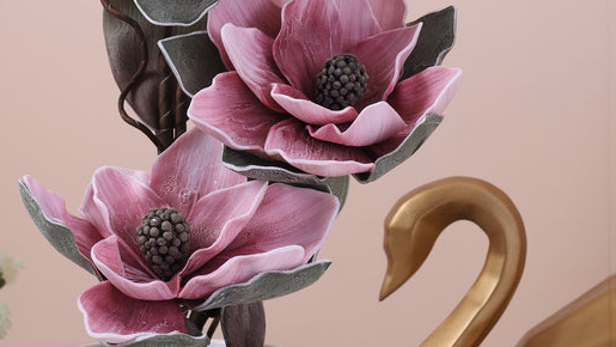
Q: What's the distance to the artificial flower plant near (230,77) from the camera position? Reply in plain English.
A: Along the camera's viewing axis, the artificial flower plant near (230,77) is 95 centimeters out.
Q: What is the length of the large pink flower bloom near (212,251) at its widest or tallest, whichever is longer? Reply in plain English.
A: Lengthwise, the large pink flower bloom near (212,251) comes in at around 17 centimeters.
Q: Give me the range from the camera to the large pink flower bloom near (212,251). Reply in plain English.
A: The large pink flower bloom near (212,251) sits 94 centimeters from the camera.
